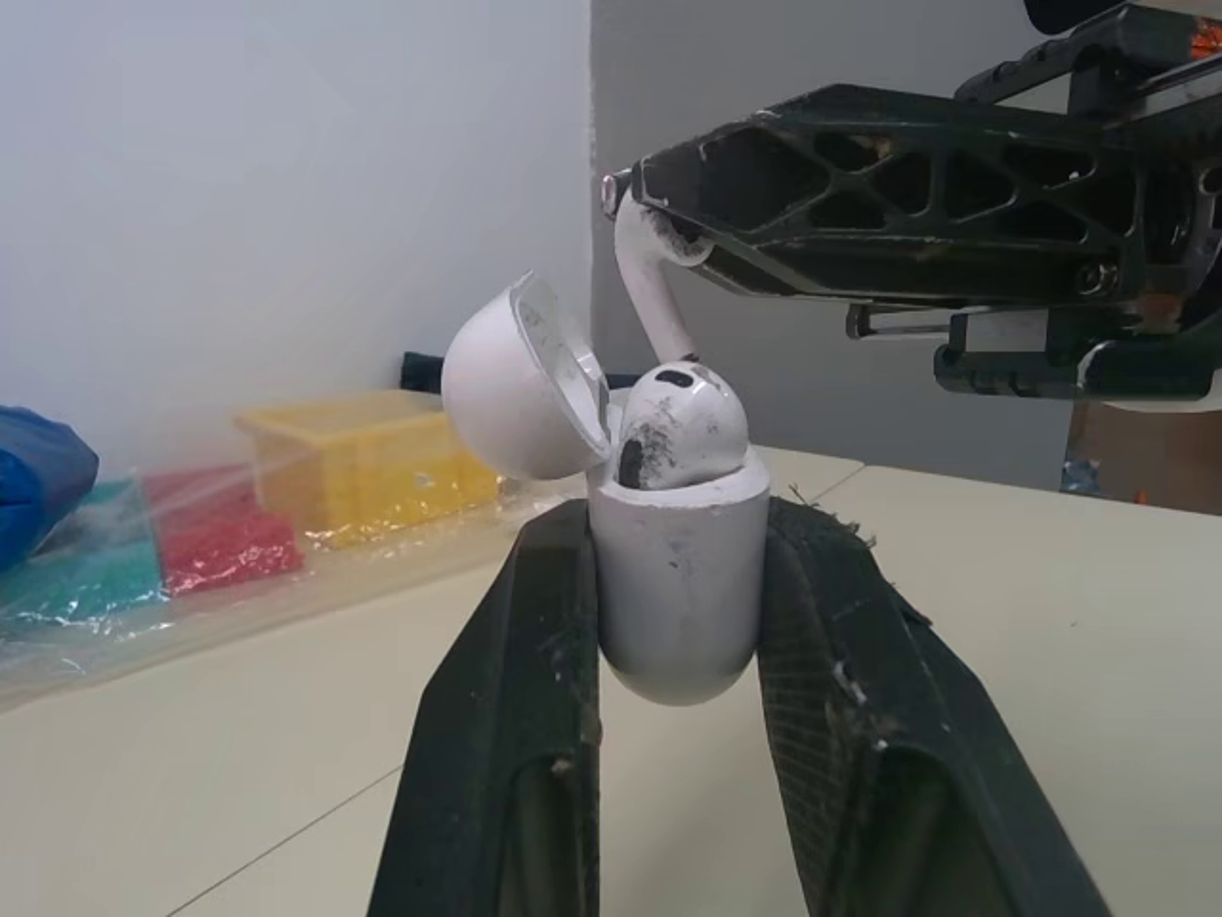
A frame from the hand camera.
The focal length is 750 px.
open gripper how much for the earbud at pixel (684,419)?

I'd estimate 0.5 inches.

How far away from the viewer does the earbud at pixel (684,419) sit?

Its depth is about 3.1 inches.

